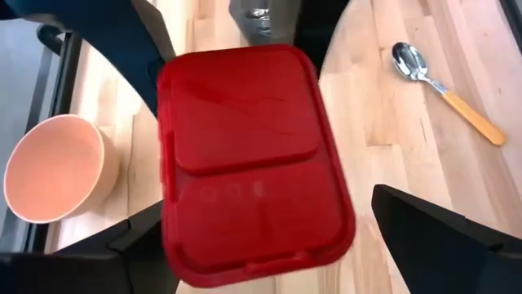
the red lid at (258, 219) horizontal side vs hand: left
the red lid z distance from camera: 2.4 inches
